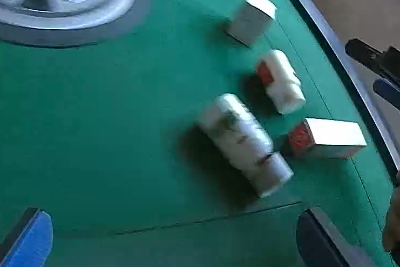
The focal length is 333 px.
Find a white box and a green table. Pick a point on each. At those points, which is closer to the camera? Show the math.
White box: pixel (252, 17), depth ≈ 33.7 cm
Green table: pixel (95, 106), depth ≈ 23.2 cm
Compare the depths: 23.2 < 33.7
Closer: green table
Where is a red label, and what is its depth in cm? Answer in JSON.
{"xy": [266, 71], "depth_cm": 31.5}
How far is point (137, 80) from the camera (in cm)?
26.4
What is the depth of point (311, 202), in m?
0.27
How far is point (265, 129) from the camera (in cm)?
29.7
